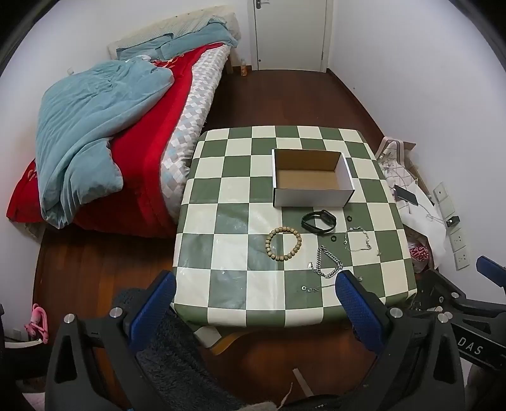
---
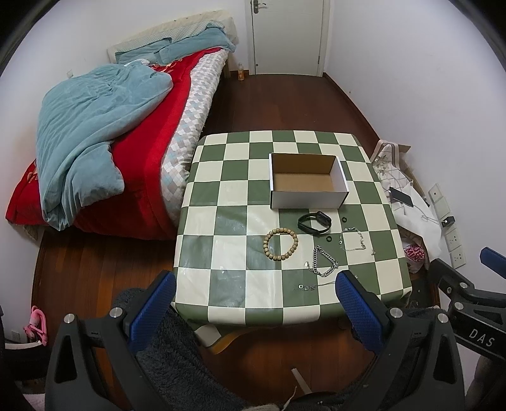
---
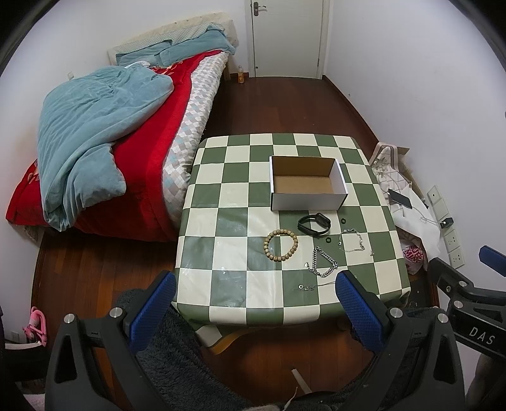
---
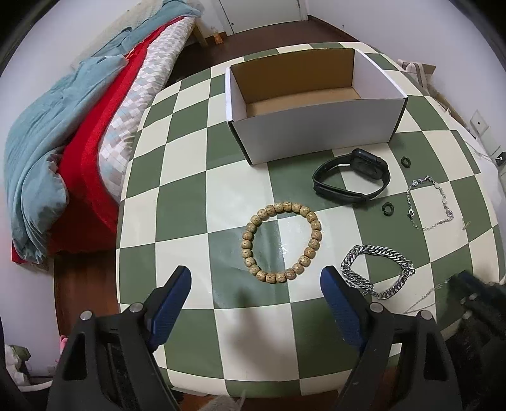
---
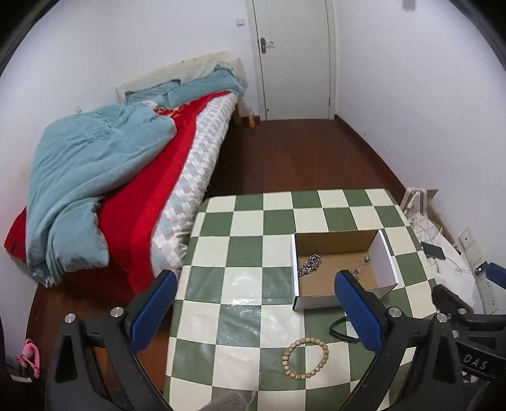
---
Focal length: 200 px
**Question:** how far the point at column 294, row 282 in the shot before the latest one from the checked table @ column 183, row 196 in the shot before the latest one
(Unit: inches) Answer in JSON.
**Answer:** {"result_in": 6.2}

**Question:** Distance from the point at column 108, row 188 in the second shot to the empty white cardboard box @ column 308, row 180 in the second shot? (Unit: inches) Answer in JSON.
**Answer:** {"result_in": 22.2}

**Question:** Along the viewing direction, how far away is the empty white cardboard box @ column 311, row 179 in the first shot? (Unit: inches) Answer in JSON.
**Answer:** {"result_in": 18.6}

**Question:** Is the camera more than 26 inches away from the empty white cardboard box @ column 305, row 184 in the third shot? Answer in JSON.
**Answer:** {"result": false}

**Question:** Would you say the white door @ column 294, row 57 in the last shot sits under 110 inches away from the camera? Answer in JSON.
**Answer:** {"result": true}

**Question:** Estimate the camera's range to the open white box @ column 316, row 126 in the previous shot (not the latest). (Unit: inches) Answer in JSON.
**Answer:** {"result_in": 6.3}

